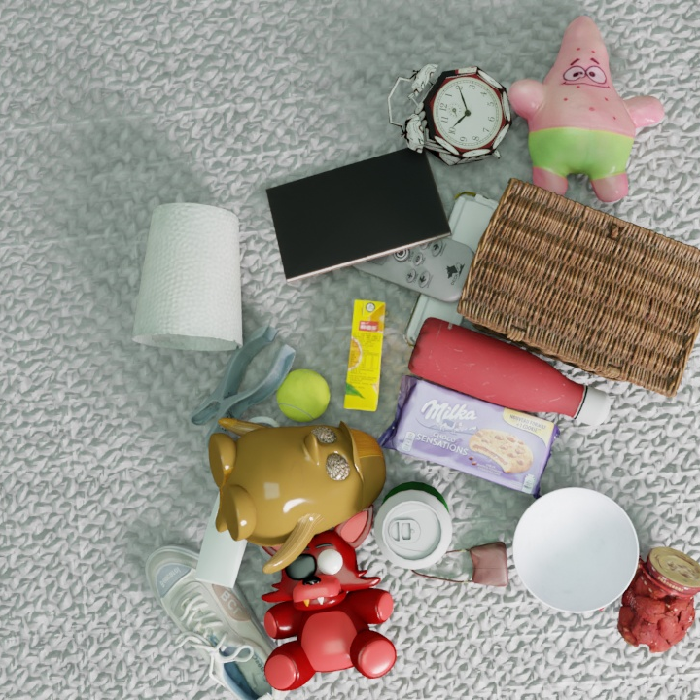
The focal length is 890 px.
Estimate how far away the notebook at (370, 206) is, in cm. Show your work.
Edge pixels: (275, 236), (438, 188)
Real size ≈ 21.1 cm
Apparent size = √((438 - 275)² + (236 - 188)²) = 170 px
Depth = focal length · real size / apparent size = 890 · 21.1 / 170 = 110.5 cm
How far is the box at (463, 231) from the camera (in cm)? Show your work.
Edge pixels: (470, 192), (412, 345)
Real size ≈ 20.5 cm
Apparent size = √((470 - 412)² + (345 - 192)²) = 164 px
Depth = focal length · real size / apparent size = 890 · 20.5 / 164 = 111.2 cm
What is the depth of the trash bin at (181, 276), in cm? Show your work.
Edge pixels: (188, 202), (188, 350)
Real size ≈ 18.1 cm
Apparent size = 350 - 202 = 148 px
Depth = focal length · real size / apparent size = 890 · 18.1 / 148 = 108.8 cm
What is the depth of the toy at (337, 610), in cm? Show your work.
Edge pixels: (368, 509), (368, 678)
Real size ≈ 20.3 cm
Apparent size = 678 - 509 = 169 px
Depth = focal length · real size / apparent size = 890 · 20.3 / 169 = 106.9 cm
